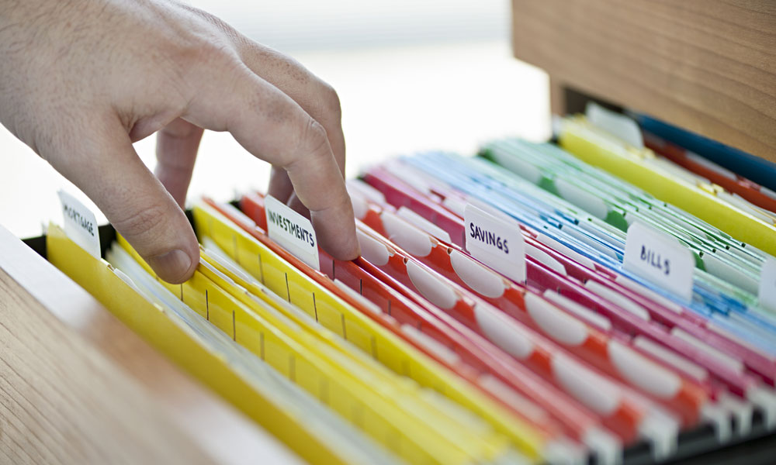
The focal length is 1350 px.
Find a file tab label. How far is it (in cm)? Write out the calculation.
Location: (659, 260)
Edge pixels: (628, 232), (691, 287)
Size in pixels = sqrt((691 - 628)^2 + (287 - 232)^2) = 84 px
Actual size: about 4.8 cm
Depth = focal length * actual size / size in pixels = 1350 * 4.8 / 84 = 77.1 cm
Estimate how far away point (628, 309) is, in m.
0.769
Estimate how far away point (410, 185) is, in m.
1.012
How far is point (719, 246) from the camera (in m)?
0.849
